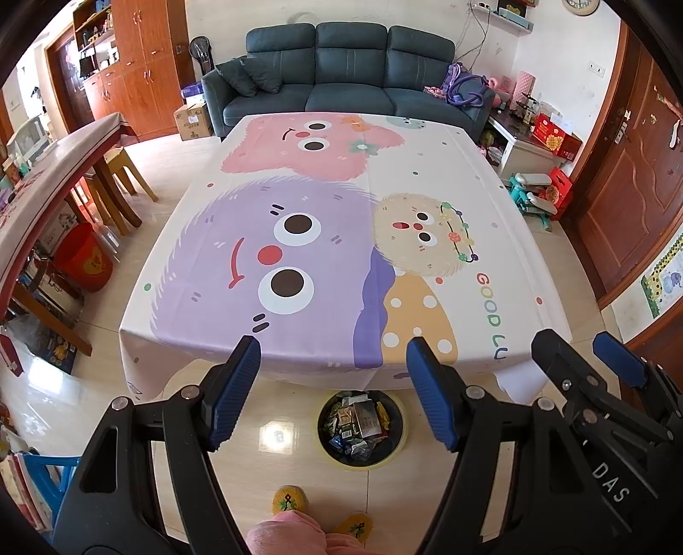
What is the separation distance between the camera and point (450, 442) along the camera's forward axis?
66 millimetres

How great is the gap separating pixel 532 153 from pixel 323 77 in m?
1.700

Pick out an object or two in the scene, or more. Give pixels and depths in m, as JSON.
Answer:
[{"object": "desk", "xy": [427, 171], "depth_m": 0.475}, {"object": "trash", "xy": [357, 423], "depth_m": 0.633}, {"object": "round yellow-rimmed bin", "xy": [325, 448], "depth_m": 0.531}]

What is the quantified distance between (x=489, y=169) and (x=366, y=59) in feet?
6.007

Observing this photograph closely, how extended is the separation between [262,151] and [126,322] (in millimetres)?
423

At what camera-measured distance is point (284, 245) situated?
1.151 ft

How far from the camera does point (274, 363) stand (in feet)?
0.893

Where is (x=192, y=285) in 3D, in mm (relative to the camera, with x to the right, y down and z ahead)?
(-188, 22, 310)

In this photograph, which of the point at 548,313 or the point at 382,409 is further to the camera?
the point at 382,409

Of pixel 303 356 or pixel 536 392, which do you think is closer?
pixel 303 356

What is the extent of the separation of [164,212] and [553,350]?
175.7cm

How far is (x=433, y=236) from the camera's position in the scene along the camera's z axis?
0.368 metres

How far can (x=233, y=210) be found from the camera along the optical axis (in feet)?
1.295

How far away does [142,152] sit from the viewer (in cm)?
194.1

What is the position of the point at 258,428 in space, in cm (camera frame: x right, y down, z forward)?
(-25.8, 53.4, 73.6)

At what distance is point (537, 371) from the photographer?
1.026 feet

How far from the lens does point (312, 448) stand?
0.708 meters

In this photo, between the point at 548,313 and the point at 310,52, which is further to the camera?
the point at 310,52
